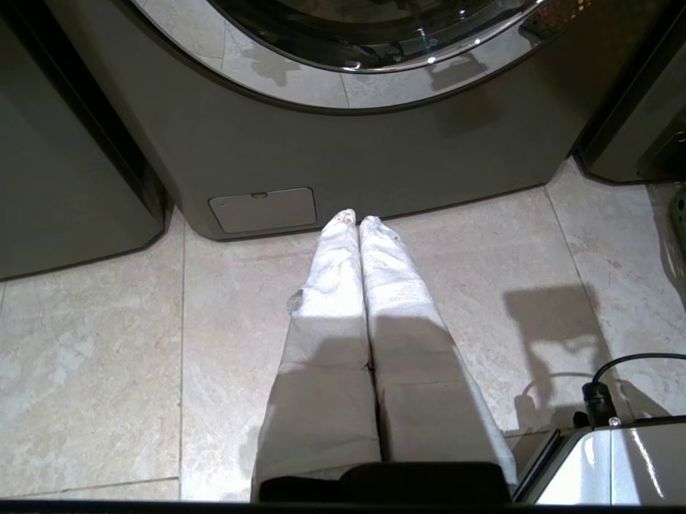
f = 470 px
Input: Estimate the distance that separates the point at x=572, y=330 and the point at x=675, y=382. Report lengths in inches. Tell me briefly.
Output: Just about 6.0 inches.
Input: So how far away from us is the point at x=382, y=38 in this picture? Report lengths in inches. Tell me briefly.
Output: It's about 20.4 inches away.
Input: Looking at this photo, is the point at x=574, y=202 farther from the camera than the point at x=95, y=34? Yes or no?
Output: Yes.
